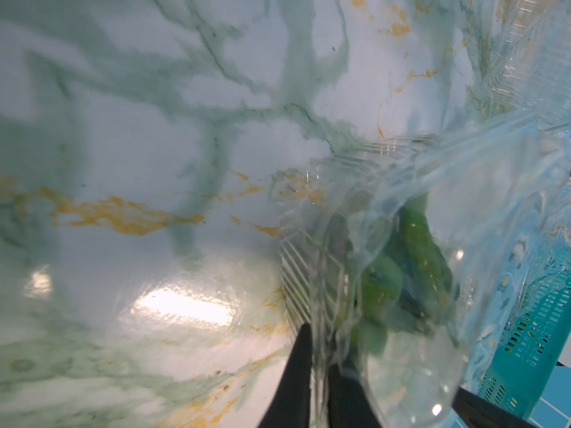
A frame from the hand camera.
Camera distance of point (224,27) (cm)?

The depth is 8.0 centimetres.

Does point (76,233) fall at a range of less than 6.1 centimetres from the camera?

No.

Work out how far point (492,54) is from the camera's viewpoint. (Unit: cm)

Roughly 16.5 centimetres from the viewpoint.

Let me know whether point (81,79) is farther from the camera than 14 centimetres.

No.

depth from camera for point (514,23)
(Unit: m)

Its depth is about 0.168 metres.

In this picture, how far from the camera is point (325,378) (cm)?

Its depth is about 7.1 centimetres.

